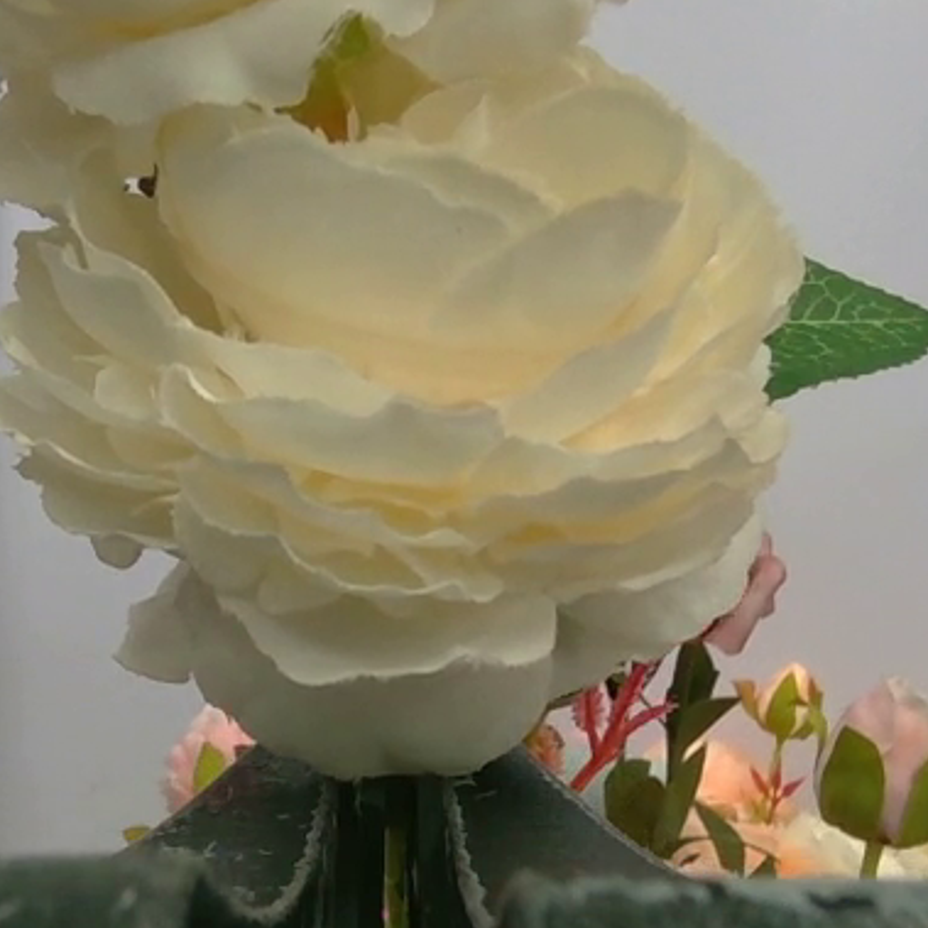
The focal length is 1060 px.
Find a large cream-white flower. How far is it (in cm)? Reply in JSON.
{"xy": [388, 378], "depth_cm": 7.9}
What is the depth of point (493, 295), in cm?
7.7
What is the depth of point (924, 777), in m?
0.19
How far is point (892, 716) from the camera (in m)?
0.19
